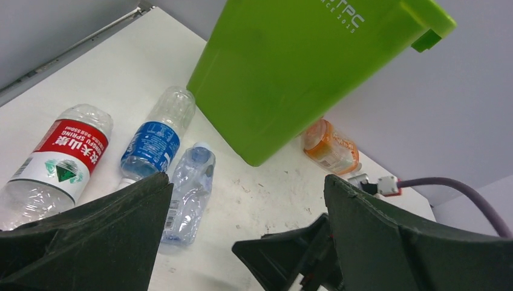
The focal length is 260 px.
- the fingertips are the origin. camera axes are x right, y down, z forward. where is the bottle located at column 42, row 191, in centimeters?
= (-20.5, 2.5, 10.6)
